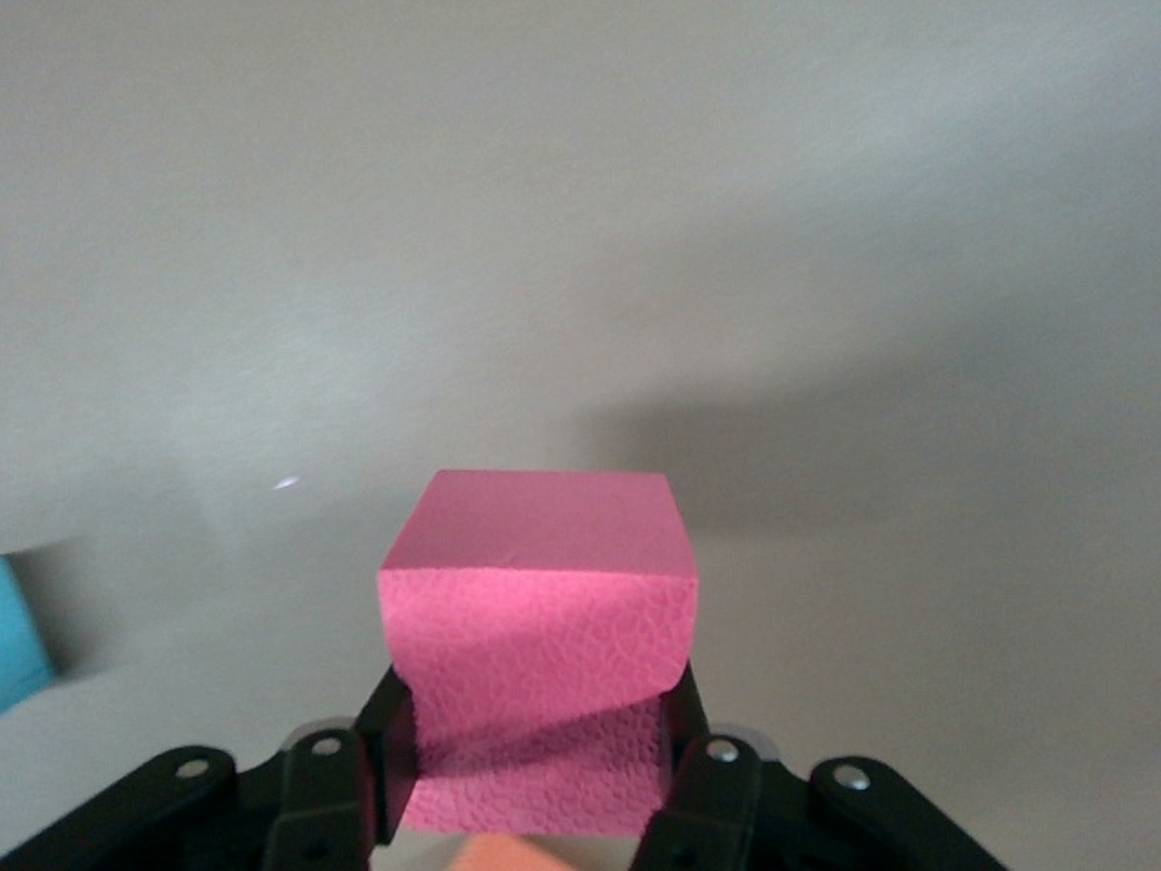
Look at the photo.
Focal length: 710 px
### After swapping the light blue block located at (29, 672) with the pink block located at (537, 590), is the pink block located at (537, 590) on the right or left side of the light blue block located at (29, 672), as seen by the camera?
Left

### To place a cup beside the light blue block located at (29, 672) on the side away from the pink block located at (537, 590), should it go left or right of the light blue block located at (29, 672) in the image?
Left

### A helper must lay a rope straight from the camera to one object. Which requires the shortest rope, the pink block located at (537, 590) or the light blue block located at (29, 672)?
The pink block

